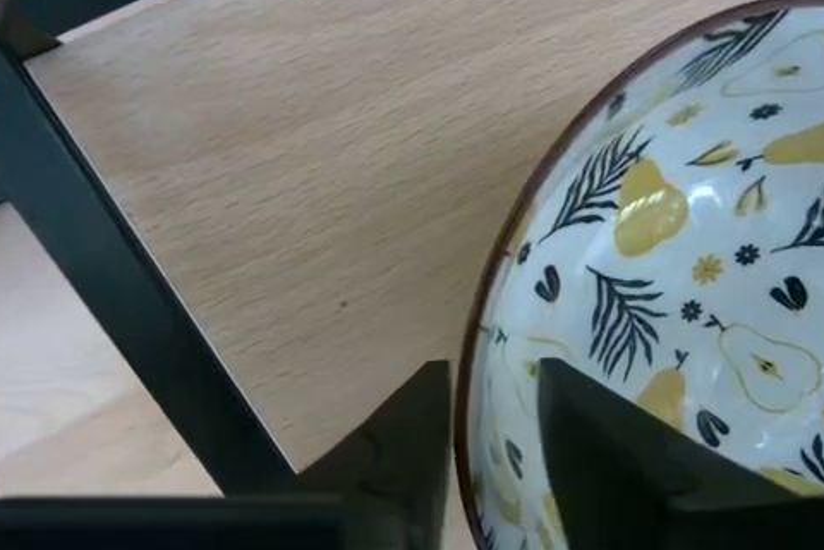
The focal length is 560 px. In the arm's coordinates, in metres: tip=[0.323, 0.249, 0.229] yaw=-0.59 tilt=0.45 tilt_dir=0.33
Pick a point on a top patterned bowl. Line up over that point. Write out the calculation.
Top patterned bowl: pixel (744, 256)
Where the gripper would land: (499, 388)
Offset right in the image ≈ 0.063 m
Offset up in the image ≈ 0.026 m
Image right, in the arm's axes = (cos(yaw), sin(yaw)) = (cos(-0.59), sin(-0.59)) = (0.831, -0.556)
Image up, in the arm's axes = (-sin(yaw), cos(yaw)) = (0.556, 0.831)
Move = offset right × image right + offset up × image up = 0.063 × (0.831, -0.556) + 0.026 × (0.556, 0.831) = (0.067, -0.013) m
New position = tip + move = (0.323, 0.249) + (0.067, -0.013) = (0.390, 0.236) m
Length of the move = √(0.067² + (-0.013)²) = 0.068 m
Lined up before the move (within 0.02 m)? 0.068 ≥ 0.02, so no
